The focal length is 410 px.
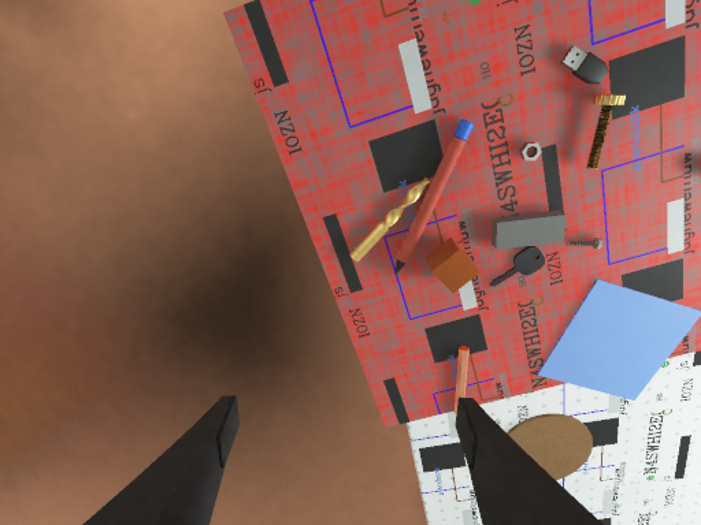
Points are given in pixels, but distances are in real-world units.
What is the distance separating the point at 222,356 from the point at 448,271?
1122mm

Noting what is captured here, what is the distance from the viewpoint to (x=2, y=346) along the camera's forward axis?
1278 mm

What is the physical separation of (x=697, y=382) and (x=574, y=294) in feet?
0.581

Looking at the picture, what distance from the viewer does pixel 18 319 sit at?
123.7 cm

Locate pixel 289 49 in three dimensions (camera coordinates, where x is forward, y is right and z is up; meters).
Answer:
(0.286, -0.042, 0.148)

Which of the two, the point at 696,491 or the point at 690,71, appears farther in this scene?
the point at 696,491

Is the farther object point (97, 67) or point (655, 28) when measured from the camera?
point (97, 67)

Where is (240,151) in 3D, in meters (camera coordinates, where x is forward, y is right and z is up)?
(1.038, -0.278, 0.282)

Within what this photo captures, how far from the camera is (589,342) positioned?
0.386 metres

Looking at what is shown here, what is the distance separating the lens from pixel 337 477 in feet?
5.010

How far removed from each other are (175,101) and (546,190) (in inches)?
36.92

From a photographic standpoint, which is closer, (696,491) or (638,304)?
(638,304)

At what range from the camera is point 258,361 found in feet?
4.287

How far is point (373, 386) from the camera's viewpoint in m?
0.409

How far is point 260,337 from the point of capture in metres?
1.268

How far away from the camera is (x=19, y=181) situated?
1066 millimetres

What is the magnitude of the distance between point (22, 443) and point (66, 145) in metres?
1.113
